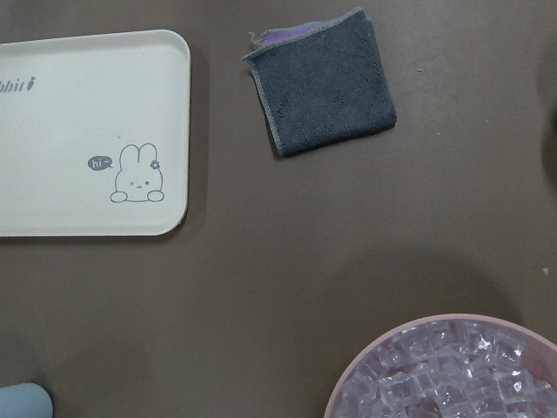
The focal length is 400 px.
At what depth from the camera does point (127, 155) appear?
43.2cm

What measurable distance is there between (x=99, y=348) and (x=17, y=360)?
9.5 cm

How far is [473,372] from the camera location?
1.005 ft

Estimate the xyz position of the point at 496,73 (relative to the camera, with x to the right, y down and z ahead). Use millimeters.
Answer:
(210, -130, 389)

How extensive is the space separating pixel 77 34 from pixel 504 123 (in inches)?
18.39

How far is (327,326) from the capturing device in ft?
1.261

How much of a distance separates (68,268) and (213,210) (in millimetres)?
170

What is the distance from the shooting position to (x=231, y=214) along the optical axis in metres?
0.410

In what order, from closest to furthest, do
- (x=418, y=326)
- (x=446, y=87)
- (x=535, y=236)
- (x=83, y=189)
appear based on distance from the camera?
(x=418, y=326)
(x=535, y=236)
(x=446, y=87)
(x=83, y=189)

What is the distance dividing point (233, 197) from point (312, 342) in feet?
0.532

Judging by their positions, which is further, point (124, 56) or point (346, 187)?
point (124, 56)

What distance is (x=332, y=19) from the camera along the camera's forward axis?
0.418 m

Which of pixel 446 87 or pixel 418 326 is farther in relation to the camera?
pixel 446 87

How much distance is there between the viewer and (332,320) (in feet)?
1.261

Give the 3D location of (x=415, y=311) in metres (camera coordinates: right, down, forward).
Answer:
(0.127, 0.096, 0.375)

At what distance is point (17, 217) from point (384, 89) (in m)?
0.413

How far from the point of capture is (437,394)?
31.5 cm

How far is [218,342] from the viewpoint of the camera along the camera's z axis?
15.63 inches

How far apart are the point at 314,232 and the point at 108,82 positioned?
28.2cm

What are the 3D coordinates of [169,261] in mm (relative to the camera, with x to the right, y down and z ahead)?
(-113, 55, 414)

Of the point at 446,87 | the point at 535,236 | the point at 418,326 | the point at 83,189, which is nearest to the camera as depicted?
the point at 418,326

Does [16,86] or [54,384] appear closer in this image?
[54,384]

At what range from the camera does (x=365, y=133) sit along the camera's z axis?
1.309ft
